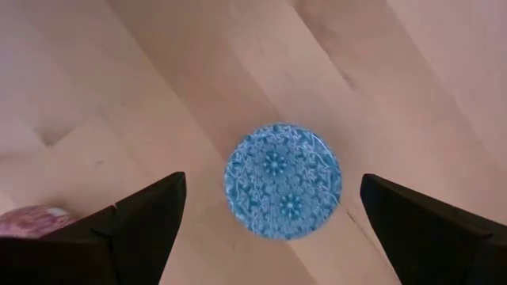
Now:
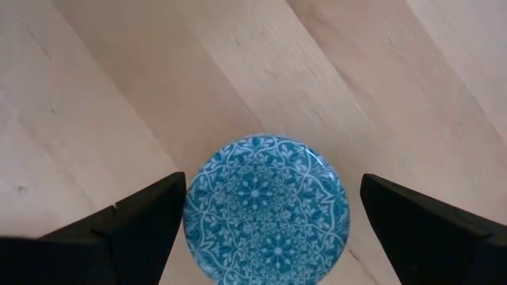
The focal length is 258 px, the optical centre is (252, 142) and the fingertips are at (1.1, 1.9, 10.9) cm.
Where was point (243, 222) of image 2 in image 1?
[266, 184]
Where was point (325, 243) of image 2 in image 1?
[323, 200]
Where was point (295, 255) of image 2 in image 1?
[302, 208]
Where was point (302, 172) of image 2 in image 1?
[308, 150]
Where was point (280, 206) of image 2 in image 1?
[292, 173]
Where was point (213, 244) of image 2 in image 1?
[245, 199]
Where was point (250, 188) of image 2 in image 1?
[271, 160]
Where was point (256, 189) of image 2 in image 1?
[275, 161]
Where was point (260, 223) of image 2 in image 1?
[277, 185]
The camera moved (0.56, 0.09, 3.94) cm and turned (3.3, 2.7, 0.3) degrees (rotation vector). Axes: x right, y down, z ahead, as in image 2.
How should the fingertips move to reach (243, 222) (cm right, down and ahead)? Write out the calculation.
Same point in image 1: (266, 184)
Lens distortion: small
With the camera's turn undone = (266, 184) rotated by (-3.3, -2.7, -0.3) degrees = (254, 199)
Parallax in y = 199 - 222 = -23 px
Pixels from centre = 199 - 142 = 57 px
Depth = (focal length * move down - pixels from centre * move ahead) / parallax = (258 * 0.09 - 57 * 3.94) / (-23) = (23.22 - 224.58) / (-23) = -201.36 / (-23) = 8.8 cm
Right of the camera = (x - centre x) * depth / focal length = (243 - 252) * 8.8 / 258 = -0.3 cm
Down from the camera = (y - centre y) * depth / focal length = (222 - 142) * 8.8 / 258 = 2.7 cm
From the fingertips = (right, down, depth) - fingertips = (-0.3, 2.7, 8.8) - (1.1, 1.9, 10.9) = (-1.4, 0.8, -2.1) cm
Between the fingers? yes
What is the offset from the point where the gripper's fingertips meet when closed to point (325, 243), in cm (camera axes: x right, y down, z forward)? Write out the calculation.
Same point in image 1: (323, 200)
Lens distortion: small
With the camera's turn undone = (323, 200) rotated by (-3.3, -2.7, -0.3) degrees = (311, 215)
Parallax in y = 215 - 243 = -28 px
Pixels from centre = 215 - 142 = 73 px
Depth = (focal length * move down - pixels from centre * move ahead) / parallax = (258 * 0.09 - 73 * 3.94) / (-28) = (23.22 - 287.62) / (-28) = -264.4 / (-28) = 9.4 cm
Right of the camera = (x - centre x) * depth / focal length = (325 - 252) * 9.4 / 258 = 2.7 cm
Down from the camera = (y - centre y) * depth / focal length = (243 - 142) * 9.4 / 258 = 3.7 cm
From the fingertips = (right, down, depth) - fingertips = (2.7, 3.7, 9.4) - (1.1, 1.9, 10.9) = (1.6, 1.8, -1.5) cm
Between the fingers? maybe
